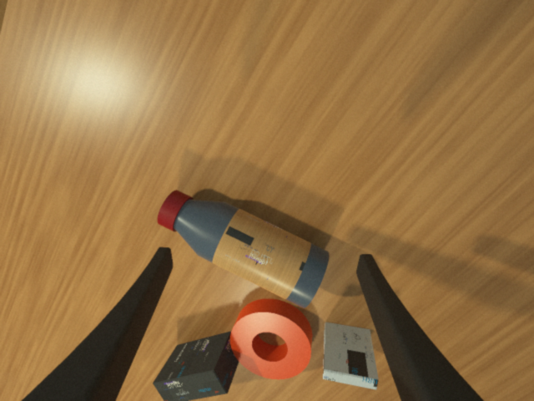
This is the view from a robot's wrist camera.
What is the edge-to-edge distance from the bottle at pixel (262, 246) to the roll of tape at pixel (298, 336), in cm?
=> 2.5
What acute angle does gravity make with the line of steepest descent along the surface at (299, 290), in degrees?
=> 89
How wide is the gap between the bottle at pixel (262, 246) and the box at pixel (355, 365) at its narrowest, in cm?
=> 4.0
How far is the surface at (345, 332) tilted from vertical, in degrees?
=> 0
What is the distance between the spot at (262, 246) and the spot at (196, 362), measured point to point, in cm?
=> 13.9
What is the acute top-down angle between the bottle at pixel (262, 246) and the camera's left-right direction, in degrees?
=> 23
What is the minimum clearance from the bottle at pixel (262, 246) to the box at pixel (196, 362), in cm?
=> 8.2
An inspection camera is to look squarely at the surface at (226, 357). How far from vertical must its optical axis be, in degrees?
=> 90
